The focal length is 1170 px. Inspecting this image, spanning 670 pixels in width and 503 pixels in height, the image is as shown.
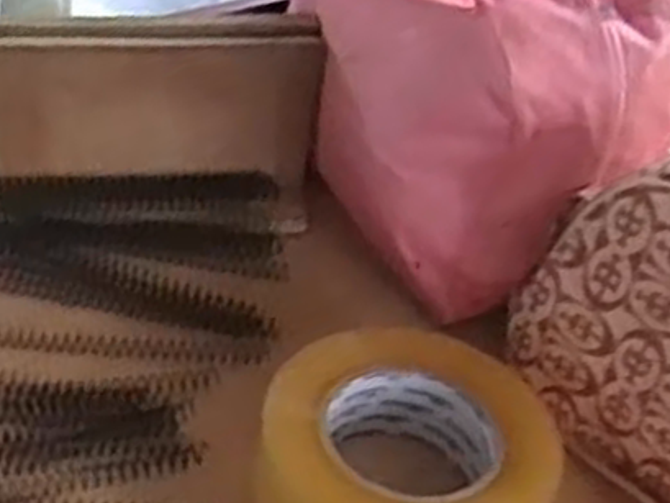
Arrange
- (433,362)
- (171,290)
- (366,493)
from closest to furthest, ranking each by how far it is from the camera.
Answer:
1. (366,493)
2. (433,362)
3. (171,290)

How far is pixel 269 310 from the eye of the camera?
672 millimetres

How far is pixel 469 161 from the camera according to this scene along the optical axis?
2.032 ft

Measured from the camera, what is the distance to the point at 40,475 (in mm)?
566

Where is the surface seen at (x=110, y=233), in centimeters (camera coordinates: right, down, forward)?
(-13.5, -1.2, 70.4)

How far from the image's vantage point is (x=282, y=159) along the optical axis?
727mm

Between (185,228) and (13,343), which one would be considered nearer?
(13,343)

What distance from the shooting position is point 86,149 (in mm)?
702

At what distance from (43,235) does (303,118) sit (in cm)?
17.1

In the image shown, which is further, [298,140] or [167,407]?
[298,140]

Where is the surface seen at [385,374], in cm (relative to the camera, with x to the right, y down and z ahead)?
(2.4, 6.1, 59.4)

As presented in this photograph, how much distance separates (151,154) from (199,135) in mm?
32

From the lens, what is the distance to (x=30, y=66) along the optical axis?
2.177 ft

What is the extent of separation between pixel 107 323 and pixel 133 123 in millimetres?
126

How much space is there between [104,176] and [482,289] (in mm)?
235

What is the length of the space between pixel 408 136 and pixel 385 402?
0.451ft

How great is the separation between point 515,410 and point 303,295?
155 millimetres

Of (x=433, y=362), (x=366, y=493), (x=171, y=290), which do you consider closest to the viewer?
(x=366, y=493)

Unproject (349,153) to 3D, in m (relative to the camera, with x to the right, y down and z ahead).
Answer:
(0.007, -0.056, 0.690)

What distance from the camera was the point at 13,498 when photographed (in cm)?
55.5

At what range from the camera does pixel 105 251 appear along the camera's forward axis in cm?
69.4

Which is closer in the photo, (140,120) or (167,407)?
(167,407)

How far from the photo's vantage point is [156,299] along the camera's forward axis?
669mm
